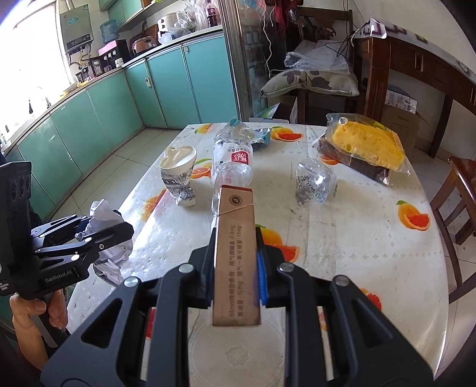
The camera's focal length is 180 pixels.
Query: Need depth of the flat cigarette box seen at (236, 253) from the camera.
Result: 3.7 in
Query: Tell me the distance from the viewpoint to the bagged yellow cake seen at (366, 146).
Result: 8.5 in
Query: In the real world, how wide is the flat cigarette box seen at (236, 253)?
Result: 0.9 in
